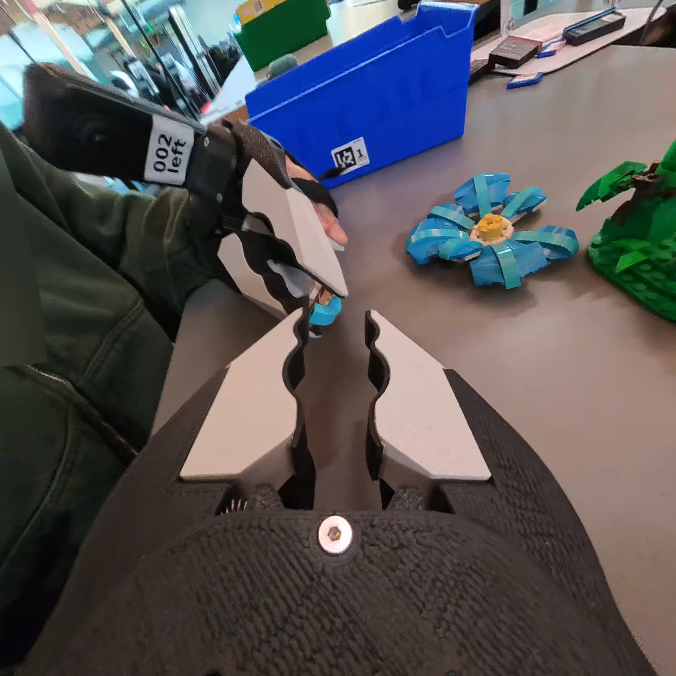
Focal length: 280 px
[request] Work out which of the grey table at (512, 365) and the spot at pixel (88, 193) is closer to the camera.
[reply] the grey table at (512, 365)
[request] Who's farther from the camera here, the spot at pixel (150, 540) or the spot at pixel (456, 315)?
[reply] the spot at pixel (456, 315)
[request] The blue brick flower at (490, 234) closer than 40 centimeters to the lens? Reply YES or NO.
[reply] YES
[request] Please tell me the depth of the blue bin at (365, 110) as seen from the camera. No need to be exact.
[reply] about 30 centimeters
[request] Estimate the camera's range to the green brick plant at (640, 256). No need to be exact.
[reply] about 16 centimeters
